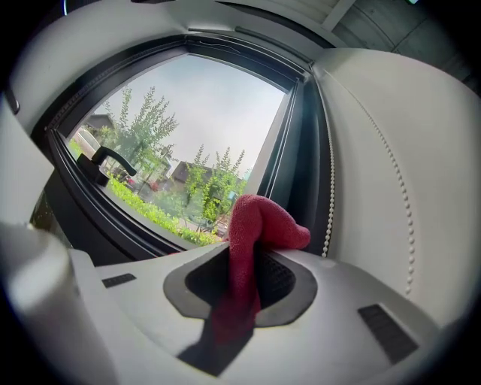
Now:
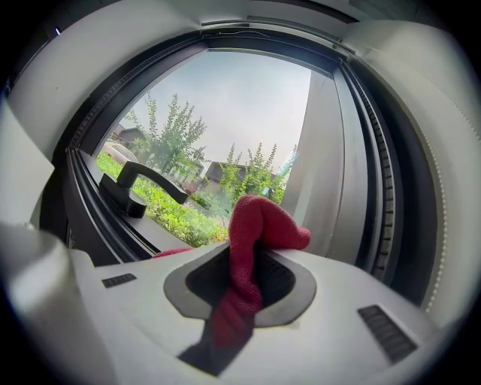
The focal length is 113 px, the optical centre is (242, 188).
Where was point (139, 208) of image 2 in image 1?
[105, 179]
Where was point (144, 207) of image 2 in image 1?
[108, 179]
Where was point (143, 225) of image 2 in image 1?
[106, 190]
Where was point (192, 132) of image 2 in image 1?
[162, 128]
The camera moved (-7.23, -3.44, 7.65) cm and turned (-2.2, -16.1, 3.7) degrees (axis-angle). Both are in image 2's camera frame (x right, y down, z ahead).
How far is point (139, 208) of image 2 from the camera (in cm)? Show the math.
Match in image 1: (105, 179)
Lens distortion: too large to triangulate
Estimated depth ≈ 11.7 cm
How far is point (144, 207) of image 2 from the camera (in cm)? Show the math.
Match in image 1: (108, 179)
Lens distortion: too large to triangulate
Estimated depth ≈ 12.4 cm
